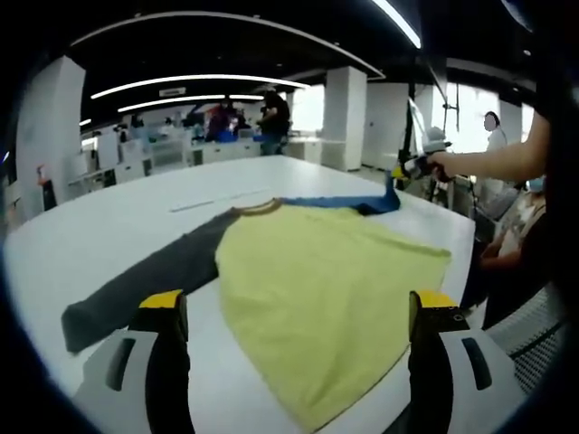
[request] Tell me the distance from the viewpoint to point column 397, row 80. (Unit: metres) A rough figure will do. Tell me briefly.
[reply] Depth: 3.6 m.
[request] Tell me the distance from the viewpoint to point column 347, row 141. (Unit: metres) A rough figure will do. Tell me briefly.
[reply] Depth: 4.1 m.
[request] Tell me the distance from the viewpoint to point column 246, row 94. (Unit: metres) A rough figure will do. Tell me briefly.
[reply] Depth: 5.4 m.
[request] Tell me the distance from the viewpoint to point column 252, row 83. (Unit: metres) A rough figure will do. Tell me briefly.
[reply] Depth: 5.0 m.
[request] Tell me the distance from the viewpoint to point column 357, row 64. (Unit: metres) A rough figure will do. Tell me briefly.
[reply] Depth: 3.4 m.
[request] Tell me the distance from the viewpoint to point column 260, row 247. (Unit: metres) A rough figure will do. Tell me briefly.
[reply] Depth: 0.3 m.
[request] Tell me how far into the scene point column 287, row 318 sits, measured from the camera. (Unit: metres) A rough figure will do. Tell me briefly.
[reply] I'd estimate 0.2 m.
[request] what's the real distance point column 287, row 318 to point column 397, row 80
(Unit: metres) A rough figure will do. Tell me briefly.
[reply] Estimated: 5.6 m.
